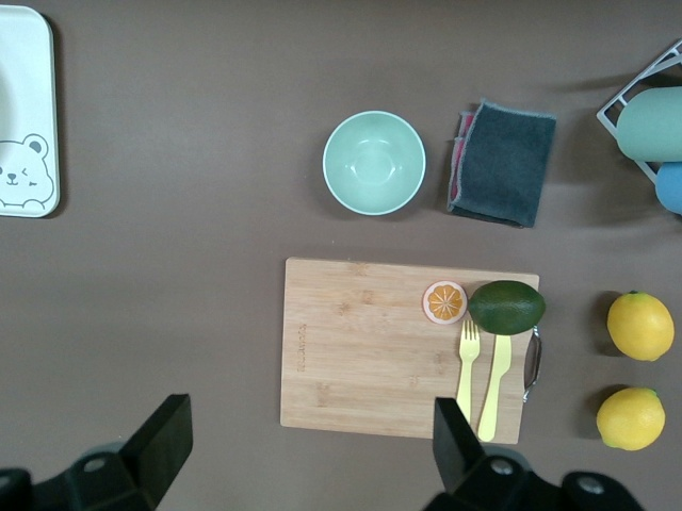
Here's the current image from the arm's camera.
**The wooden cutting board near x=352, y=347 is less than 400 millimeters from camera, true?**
Nope

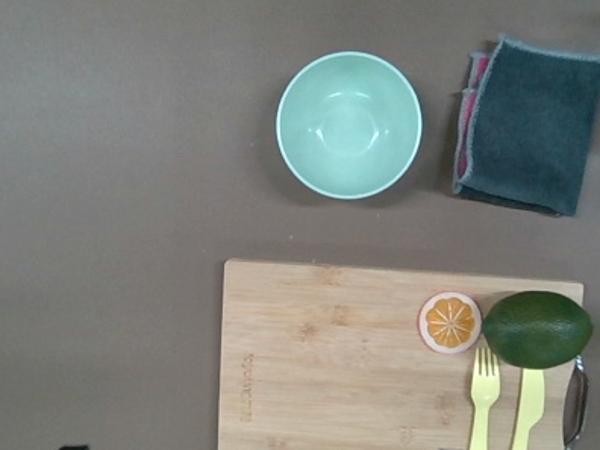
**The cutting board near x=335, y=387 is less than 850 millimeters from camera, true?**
Yep

